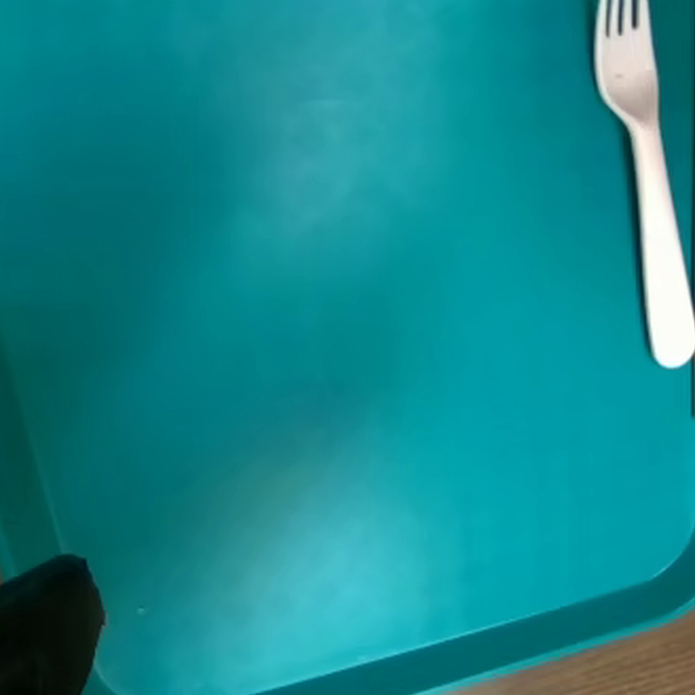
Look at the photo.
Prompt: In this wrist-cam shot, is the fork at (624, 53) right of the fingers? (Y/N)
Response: Y

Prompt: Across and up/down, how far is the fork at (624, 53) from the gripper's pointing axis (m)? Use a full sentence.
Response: To line the gripper up with the fork at (624, 53) in its own frame, it should move 0.074 meters to the right and 0.059 meters up.

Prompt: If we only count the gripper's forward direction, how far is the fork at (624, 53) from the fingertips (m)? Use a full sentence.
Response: Along the gripper's pointing direction, the fork at (624, 53) lies ahead of the fingertips by 0.206 meters.

